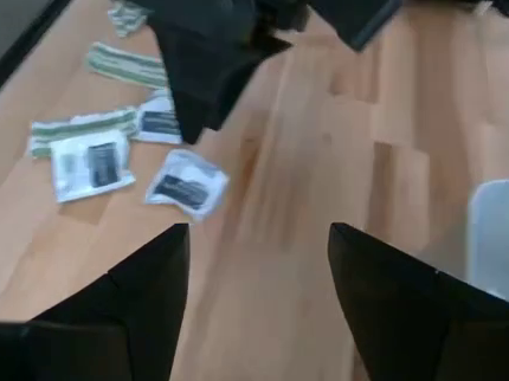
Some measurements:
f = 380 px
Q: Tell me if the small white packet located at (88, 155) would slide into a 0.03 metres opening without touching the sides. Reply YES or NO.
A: NO
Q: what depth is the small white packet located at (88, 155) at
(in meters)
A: 0.289 metres
